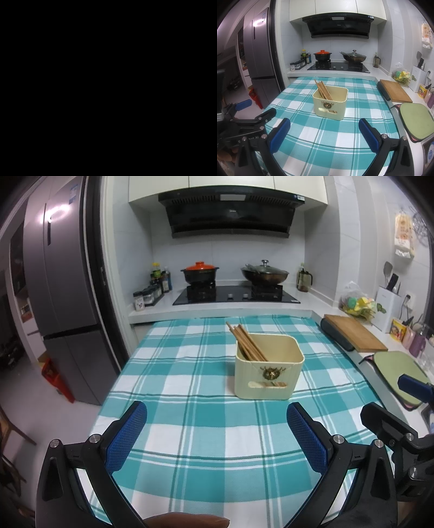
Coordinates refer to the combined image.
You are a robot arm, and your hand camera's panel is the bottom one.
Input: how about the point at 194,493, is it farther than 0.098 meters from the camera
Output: Yep
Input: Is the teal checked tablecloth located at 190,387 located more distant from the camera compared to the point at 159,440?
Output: Yep
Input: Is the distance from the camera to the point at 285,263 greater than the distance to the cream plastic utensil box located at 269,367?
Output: Yep
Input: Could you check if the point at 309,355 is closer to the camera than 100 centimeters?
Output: Yep
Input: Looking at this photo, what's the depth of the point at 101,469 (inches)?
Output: 1.8 inches
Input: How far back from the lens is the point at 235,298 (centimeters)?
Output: 93.4 centimeters
